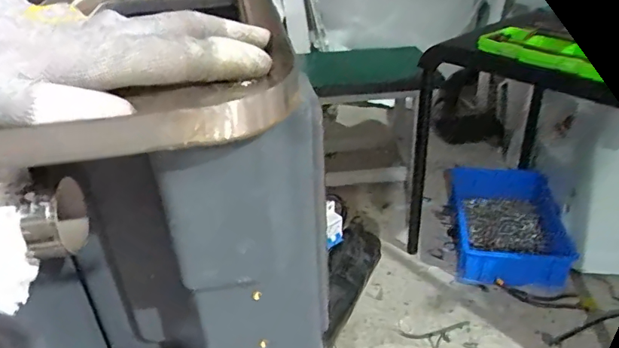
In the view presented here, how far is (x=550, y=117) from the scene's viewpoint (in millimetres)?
1038

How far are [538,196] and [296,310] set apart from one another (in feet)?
2.965

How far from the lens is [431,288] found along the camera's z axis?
2.984ft

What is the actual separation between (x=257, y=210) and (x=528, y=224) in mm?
912

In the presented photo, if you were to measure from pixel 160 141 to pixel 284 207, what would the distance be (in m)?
0.069

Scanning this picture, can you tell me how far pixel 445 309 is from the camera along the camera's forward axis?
33.52 inches

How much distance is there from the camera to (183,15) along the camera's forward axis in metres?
0.230

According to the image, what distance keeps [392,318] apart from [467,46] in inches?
18.42

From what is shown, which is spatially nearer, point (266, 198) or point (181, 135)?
point (181, 135)

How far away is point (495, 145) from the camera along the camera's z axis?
48.46 inches

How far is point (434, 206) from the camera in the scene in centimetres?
109.9

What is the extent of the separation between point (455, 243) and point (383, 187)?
22.1 centimetres

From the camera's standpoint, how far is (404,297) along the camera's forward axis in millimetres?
892

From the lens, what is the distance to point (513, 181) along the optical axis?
3.511ft

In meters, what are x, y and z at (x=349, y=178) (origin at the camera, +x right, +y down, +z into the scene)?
(0.096, 0.010, 1.175)

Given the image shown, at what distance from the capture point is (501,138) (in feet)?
3.952

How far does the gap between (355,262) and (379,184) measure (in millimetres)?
524

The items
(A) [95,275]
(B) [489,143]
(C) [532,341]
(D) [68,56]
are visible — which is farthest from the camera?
(B) [489,143]

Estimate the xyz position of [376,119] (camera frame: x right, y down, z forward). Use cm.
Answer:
(21.2, -17.1, 151.1)

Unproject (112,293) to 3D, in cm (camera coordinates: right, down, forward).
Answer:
(-12.7, 7.7, 31.1)

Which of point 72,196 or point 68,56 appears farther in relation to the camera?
point 72,196

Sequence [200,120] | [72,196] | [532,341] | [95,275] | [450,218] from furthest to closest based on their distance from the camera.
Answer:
[450,218] → [532,341] → [95,275] → [72,196] → [200,120]

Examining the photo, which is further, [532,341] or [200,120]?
[532,341]
